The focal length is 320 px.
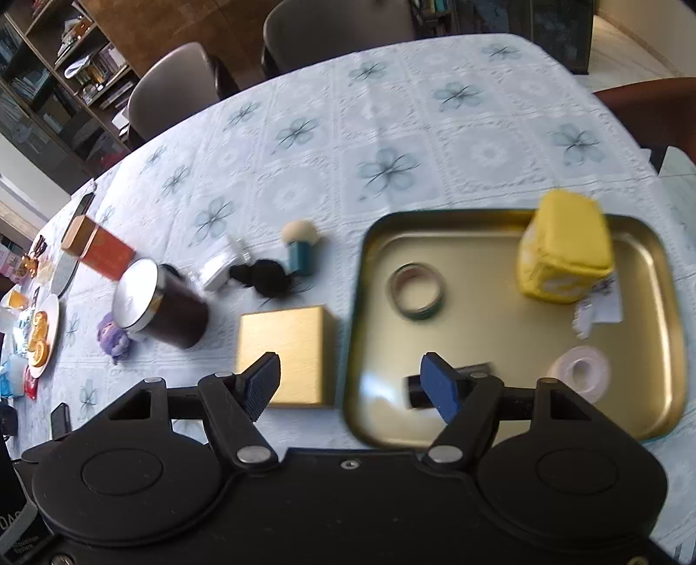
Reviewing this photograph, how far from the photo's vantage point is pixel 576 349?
0.681 ft

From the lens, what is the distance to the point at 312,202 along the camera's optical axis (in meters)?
0.382

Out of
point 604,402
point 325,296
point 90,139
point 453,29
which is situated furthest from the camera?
point 90,139

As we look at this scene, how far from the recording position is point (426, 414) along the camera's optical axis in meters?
0.248

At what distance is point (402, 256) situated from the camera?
311 millimetres

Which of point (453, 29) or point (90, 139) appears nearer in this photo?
point (453, 29)

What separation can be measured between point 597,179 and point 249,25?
5.208 feet

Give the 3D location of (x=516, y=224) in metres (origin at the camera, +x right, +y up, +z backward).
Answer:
(0.157, 0.056, -0.277)

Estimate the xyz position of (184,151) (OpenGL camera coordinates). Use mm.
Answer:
(-338, 268, -562)

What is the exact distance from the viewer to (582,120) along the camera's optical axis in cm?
32.0

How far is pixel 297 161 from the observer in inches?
16.76

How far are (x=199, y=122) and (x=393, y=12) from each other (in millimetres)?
719

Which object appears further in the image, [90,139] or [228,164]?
[90,139]

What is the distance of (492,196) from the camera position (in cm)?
31.4

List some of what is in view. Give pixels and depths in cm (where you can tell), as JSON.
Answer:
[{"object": "yellow plush cube", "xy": [563, 257], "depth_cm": 19.7}, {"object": "black fuzzy plush", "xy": [266, 275], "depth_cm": 31.2}, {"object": "gold box", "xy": [287, 359]}, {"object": "pale tape roll", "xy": [581, 374], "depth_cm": 19.9}, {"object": "purple plush doll", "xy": [114, 339], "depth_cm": 35.4}, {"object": "gold tin tray", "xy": [500, 217], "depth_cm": 27.4}]

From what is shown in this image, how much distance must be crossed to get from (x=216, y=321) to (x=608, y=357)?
0.405m

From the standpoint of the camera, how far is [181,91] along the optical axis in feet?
3.179

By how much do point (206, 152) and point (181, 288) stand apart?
13.03 inches
